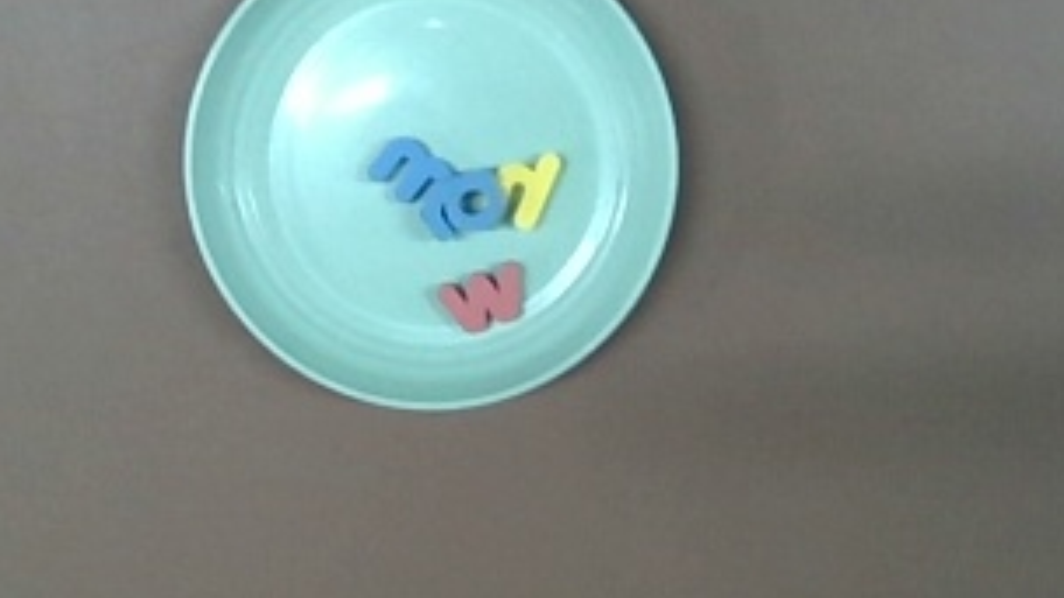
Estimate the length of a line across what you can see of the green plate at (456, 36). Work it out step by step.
True size ≈ 19.9 cm
Opposite edges: (187, 162), (677, 162)
Apparent size = 677 − 187 = 490 px
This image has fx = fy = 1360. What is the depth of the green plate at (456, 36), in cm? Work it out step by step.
Distance = focal length × true size ÷ apparent size = 1360 × 19.9 ÷ 490 = 55.2 cm
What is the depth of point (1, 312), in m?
0.592
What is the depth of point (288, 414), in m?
0.586
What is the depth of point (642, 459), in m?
0.577
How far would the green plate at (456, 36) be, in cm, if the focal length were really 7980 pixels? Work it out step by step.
Distance = focal length × true size ÷ apparent size = 7980 × 19.9 ÷ 490 = 324.1 cm
